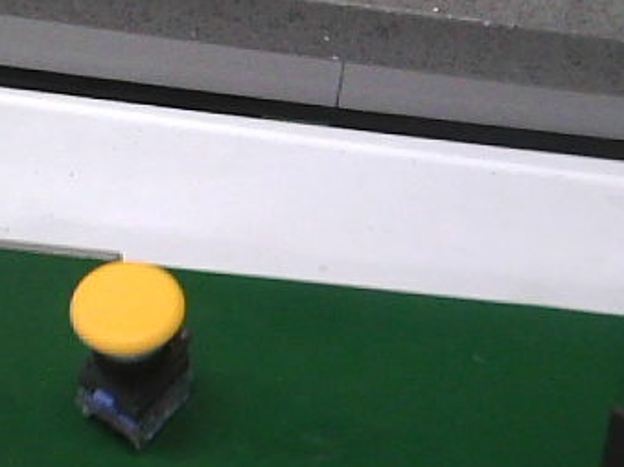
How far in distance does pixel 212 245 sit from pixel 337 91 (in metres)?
0.133

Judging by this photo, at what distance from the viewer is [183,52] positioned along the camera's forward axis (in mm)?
541

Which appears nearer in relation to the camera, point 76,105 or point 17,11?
point 17,11

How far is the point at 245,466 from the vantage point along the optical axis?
0.345 meters

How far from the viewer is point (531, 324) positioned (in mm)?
403

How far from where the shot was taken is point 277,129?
56.6 centimetres

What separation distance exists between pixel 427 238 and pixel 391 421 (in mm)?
176

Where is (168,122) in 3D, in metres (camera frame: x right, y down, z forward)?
(-0.089, -0.069, 0.560)

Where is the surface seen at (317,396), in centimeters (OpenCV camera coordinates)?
(0.2, 6.7, 36.8)

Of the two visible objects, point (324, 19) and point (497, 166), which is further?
point (497, 166)

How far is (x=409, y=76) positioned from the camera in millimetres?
544

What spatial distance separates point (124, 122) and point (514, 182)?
0.795ft

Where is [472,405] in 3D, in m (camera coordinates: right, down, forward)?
(0.066, 0.071, 0.373)

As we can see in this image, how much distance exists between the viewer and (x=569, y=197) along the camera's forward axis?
55.5 centimetres

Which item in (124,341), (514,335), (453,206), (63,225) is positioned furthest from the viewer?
(453,206)

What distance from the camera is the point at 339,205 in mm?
531

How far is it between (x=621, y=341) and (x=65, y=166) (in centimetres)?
31.9

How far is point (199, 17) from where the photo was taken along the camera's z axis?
515mm

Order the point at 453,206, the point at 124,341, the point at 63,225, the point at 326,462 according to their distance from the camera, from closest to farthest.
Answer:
the point at 124,341 < the point at 326,462 < the point at 63,225 < the point at 453,206

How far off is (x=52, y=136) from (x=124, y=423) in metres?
0.258

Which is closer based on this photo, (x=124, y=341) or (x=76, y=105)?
(x=124, y=341)

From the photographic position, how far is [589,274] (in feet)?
1.692

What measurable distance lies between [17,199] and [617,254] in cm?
34.5
